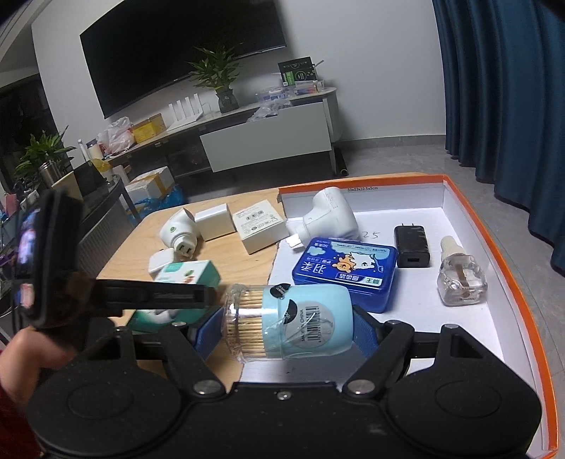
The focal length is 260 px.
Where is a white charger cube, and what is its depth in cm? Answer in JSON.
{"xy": [214, 222], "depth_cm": 36.6}
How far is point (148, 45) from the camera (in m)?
1.123
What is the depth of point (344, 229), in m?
0.269
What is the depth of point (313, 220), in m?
0.280
